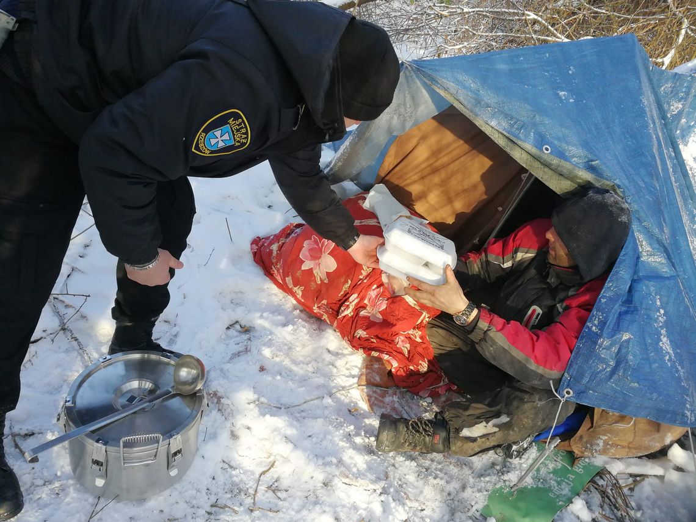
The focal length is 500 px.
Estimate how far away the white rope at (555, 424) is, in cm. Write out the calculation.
Edges: (553, 387), (538, 440)
True span ≈ 20.6 cm
Span in pixels = √((553 - 538)² + (440 - 387)²) = 55 px
Distance from the camera = focal length × true span / span in pixels = 500 × 20.6 / 55 = 187.3 cm
